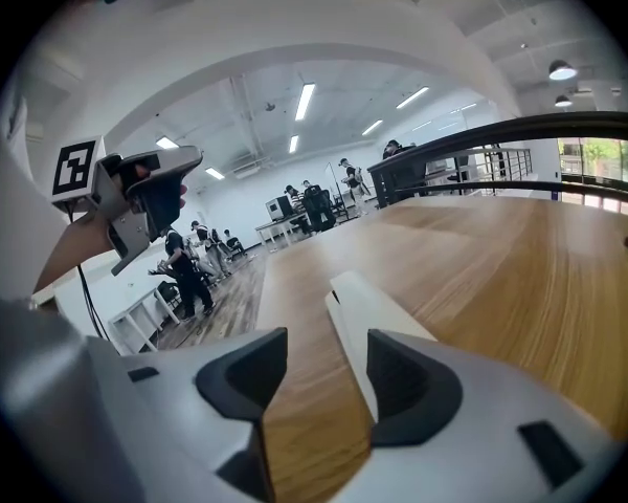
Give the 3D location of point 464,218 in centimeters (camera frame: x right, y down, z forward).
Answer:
(37.7, -8.5, 29.8)

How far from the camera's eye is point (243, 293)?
2384 millimetres

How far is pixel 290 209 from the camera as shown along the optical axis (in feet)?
11.565

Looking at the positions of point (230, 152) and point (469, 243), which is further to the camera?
point (230, 152)

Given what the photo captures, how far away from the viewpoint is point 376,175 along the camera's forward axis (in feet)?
3.692

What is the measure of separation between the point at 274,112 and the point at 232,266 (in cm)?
455.0

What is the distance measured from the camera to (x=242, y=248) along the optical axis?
5.610 m

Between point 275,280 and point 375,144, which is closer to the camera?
point 275,280

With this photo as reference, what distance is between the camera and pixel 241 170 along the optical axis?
17.218 ft

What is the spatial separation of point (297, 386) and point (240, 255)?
612.1 cm

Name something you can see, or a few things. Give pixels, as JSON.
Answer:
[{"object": "case", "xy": [363, 314]}]

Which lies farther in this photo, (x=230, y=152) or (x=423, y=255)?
(x=230, y=152)

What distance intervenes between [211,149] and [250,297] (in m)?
4.367

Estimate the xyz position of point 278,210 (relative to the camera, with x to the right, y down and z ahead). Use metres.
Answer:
(-0.775, -0.911, 3.387)

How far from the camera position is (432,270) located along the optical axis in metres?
0.200

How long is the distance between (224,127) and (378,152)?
583.1cm

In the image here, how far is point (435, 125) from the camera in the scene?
10.769 ft

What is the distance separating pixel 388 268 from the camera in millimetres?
257
